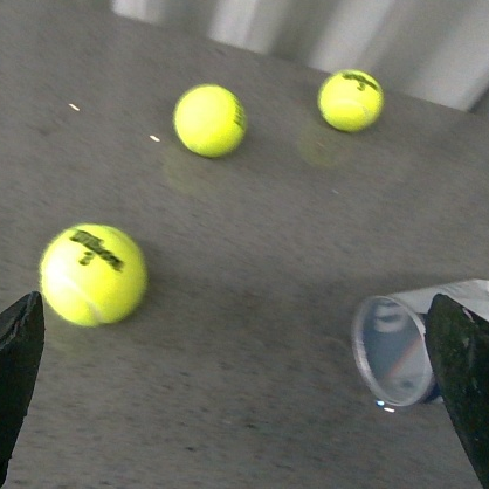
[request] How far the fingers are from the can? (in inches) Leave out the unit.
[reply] 12.0
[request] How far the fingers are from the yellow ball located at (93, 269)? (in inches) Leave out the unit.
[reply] 7.9
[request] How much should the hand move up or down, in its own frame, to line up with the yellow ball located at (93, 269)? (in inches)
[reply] down by 4.1
